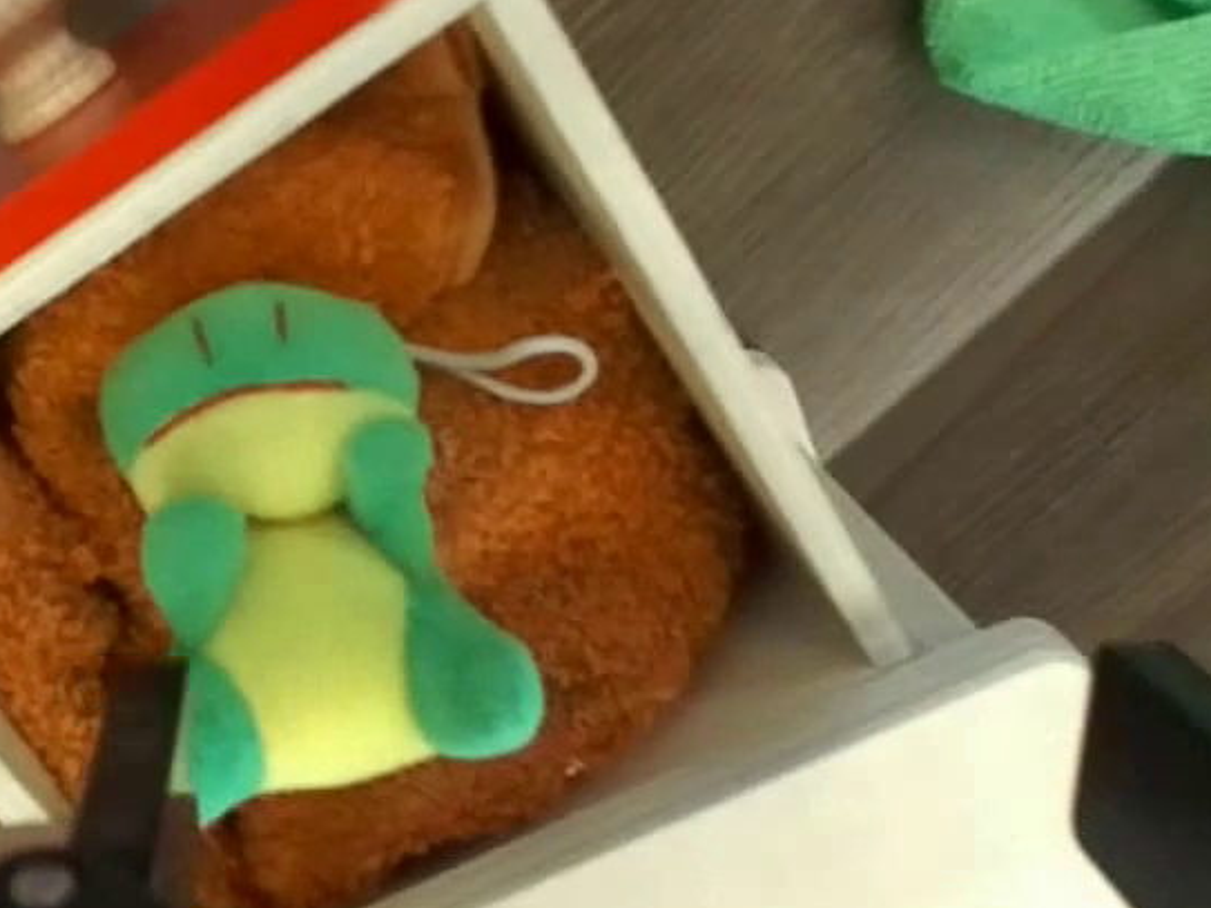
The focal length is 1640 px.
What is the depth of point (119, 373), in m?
0.202
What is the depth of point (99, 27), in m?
0.260
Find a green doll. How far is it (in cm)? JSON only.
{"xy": [362, 679], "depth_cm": 17.5}
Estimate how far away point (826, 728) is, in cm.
20.6
